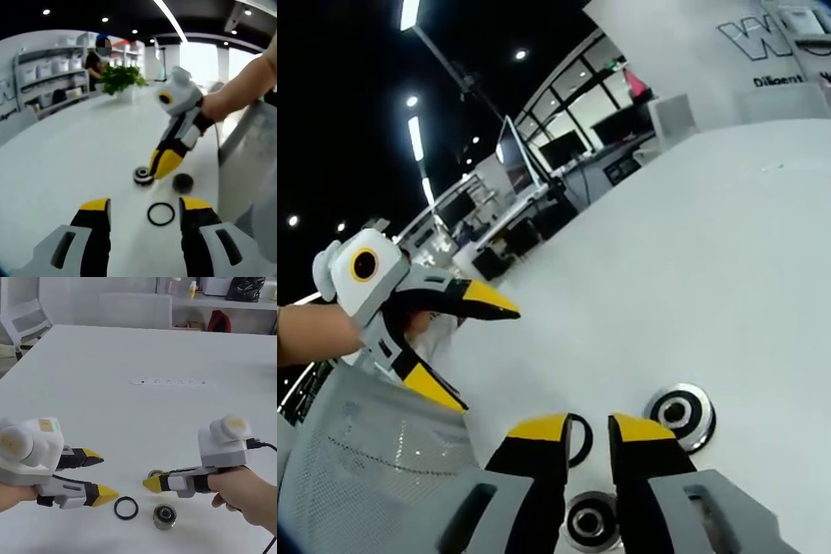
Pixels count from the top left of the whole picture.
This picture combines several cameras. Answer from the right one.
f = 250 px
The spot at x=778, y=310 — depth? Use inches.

Approximately 4.8 in.

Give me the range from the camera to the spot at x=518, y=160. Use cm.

Approximately 66.8 cm.

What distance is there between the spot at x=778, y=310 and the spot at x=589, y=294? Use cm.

Approximately 21.7 cm.

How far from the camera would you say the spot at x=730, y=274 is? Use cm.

Approximately 18.0 cm.

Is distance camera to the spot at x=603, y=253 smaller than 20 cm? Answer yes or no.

No.

